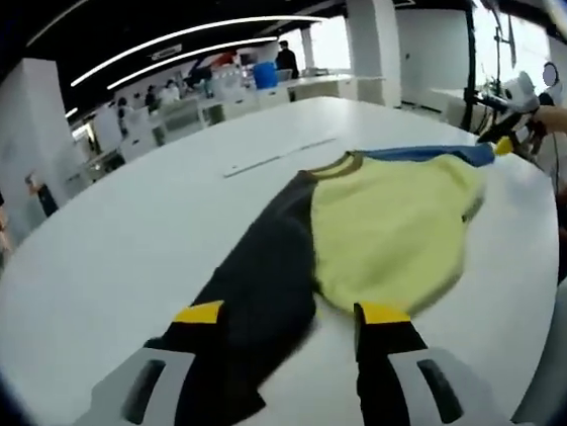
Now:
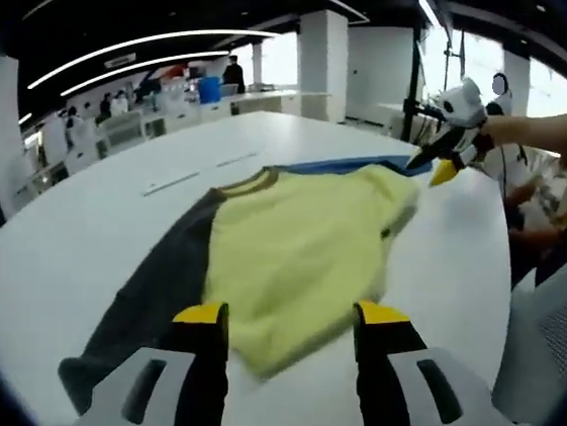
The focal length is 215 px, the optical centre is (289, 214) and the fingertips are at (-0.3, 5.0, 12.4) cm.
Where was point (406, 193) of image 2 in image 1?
[477, 183]
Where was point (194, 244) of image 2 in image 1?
[296, 222]
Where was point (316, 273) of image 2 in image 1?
[411, 251]
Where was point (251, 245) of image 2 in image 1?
[350, 224]
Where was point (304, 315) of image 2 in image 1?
[403, 286]
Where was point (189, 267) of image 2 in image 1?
[294, 243]
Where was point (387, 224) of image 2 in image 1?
[465, 210]
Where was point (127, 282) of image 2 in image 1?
[226, 260]
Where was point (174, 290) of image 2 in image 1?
[281, 265]
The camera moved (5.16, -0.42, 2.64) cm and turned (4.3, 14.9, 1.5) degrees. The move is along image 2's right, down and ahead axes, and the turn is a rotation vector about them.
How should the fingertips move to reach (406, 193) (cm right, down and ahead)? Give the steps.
In image 1: (477, 183)
Lens distortion: too large to triangulate
Estimated depth ~ 28.4 cm
Right of the camera ~ 17.3 cm
Down from the camera ~ -3.1 cm
From the fingertips = (right, down, depth) - fingertips = (17.3, -3.1, 28.4) - (-0.3, 5.0, 12.4) = (17.6, -8.1, 16.0) cm
Would the fingertips close on that exact spot? no
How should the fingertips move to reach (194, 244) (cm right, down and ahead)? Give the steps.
In image 1: (296, 222)
Lens distortion: too large to triangulate
Estimated depth ~ 23.1 cm
Right of the camera ~ -11.1 cm
Down from the camera ~ 3.4 cm
From the fingertips = (right, down, depth) - fingertips = (-11.1, 3.4, 23.1) - (-0.3, 5.0, 12.4) = (-10.8, -1.6, 10.7) cm
Would the fingertips close on that exact spot? no
